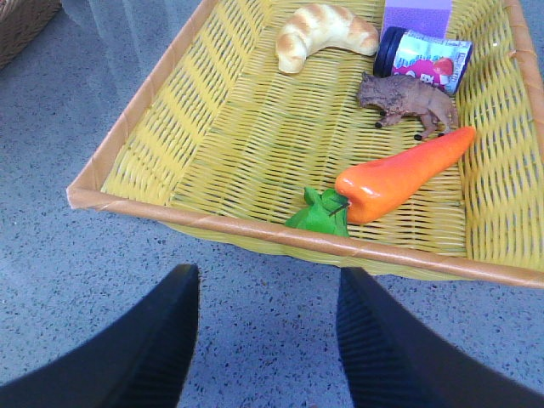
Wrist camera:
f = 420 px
more distant: the spot at pixel (x=319, y=286) or the spot at pixel (x=188, y=70): The spot at pixel (x=188, y=70).
the spot at pixel (x=459, y=335) depth from viewpoint: 11 inches.
the spot at pixel (x=382, y=263) camera depth: 9 inches.
